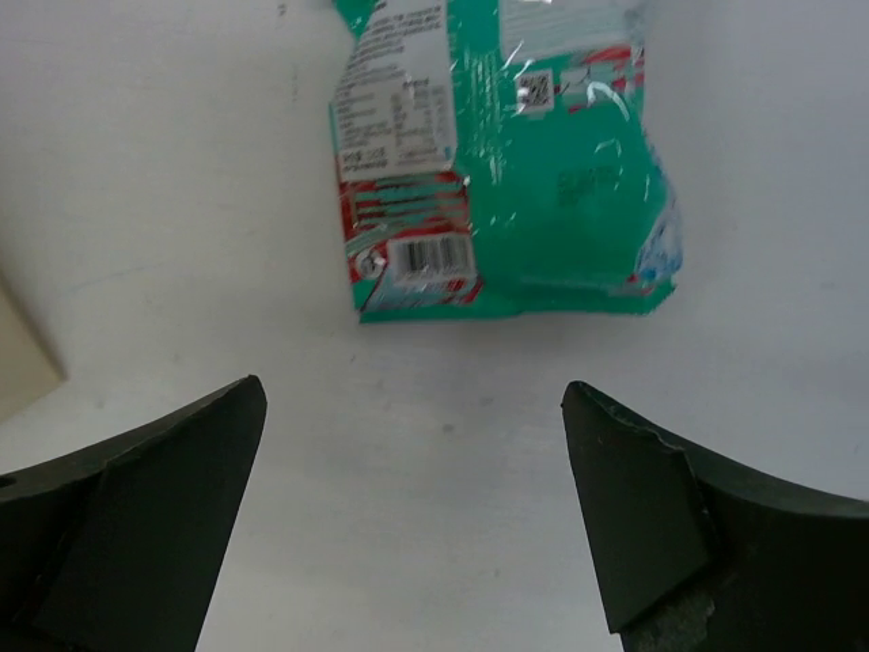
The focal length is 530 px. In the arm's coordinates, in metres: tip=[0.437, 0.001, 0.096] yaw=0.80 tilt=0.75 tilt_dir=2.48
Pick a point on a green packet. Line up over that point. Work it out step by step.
Green packet: at (505, 189)
Spot straight below the gripper: (439, 346)
Offset right in the image ~ 0.025 m
Offset up in the image ~ 0.062 m
Image right, in the arm's axes = (cos(yaw), sin(yaw)) = (cos(0.80), sin(0.80)) = (0.697, 0.717)
Image up, in the arm's axes = (-sin(yaw), cos(yaw)) = (-0.717, 0.697)
Move = offset right * image right + offset up * image up = 0.025 * (0.697, 0.717) + 0.062 * (-0.717, 0.697) = (-0.027, 0.061) m
Goal = tip + move = (0.437, 0.001) + (-0.027, 0.061) = (0.410, 0.062) m
Length of the move = sqrt((-0.027)**2 + 0.061**2) = 0.067 m
Lined up before moving (within 0.02 m)? 0.067 >= 0.02, so no
